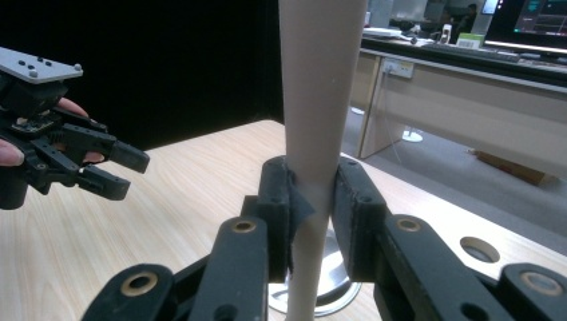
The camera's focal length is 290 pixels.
From where the picture was taken, the spot at pixel (x=421, y=51) is about 1.3 m away.
From the lens, the spot at pixel (x=535, y=20) is about 1.4 m away.
Ranking the spot at pixel (x=149, y=193) and the spot at pixel (x=440, y=153) by depth, the farther comes out as the spot at pixel (x=440, y=153).
The spot at pixel (x=433, y=109) appears at a camera distance of 1.5 m.
The spot at pixel (x=94, y=106) lies at roughly 0.7 m from the camera.
